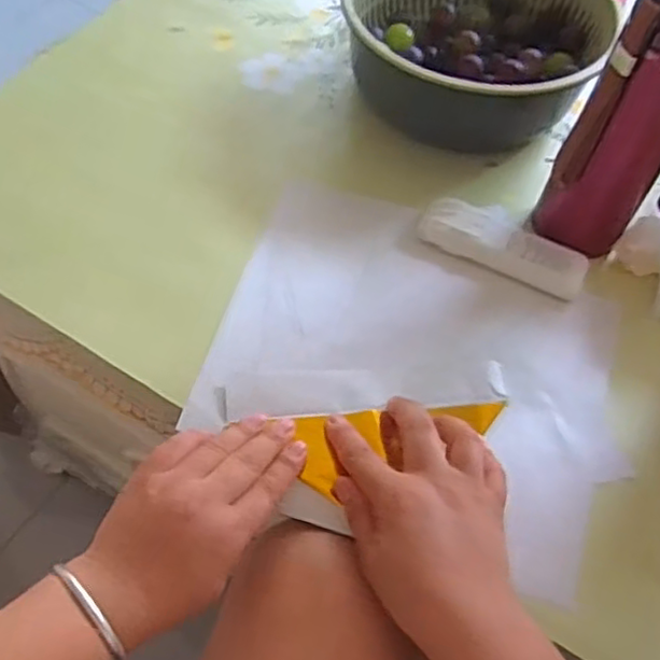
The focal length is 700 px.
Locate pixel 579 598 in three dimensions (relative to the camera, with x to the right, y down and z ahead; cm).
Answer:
(14.5, 15.7, 40.1)

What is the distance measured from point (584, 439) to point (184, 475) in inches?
10.23

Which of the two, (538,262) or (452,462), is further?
(538,262)

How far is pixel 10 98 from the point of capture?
0.61m

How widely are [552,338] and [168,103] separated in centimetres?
37.7

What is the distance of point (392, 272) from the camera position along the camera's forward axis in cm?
53.1

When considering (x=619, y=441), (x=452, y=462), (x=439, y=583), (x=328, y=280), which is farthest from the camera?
(x=328, y=280)

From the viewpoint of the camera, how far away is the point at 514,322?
1.670ft

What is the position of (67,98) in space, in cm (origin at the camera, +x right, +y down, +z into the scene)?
(-22.6, -19.4, 61.4)

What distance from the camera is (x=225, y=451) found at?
408 millimetres

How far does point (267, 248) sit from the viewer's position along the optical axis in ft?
1.76

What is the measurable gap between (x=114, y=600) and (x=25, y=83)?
468mm

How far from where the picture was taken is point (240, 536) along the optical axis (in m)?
0.38

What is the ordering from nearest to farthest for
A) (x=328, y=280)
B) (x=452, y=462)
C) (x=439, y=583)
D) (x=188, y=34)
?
(x=439, y=583), (x=452, y=462), (x=328, y=280), (x=188, y=34)

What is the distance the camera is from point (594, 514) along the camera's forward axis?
43.1 centimetres

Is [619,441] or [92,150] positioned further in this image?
[92,150]

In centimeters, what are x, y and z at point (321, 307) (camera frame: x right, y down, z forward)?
(-0.7, -1.4, 50.9)

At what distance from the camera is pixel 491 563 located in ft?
1.22

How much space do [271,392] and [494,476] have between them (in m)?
0.15

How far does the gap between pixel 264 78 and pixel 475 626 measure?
0.52m

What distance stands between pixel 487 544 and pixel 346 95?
1.438 feet

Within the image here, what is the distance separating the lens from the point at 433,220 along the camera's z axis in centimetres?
55.6

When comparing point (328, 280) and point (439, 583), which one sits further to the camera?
point (328, 280)
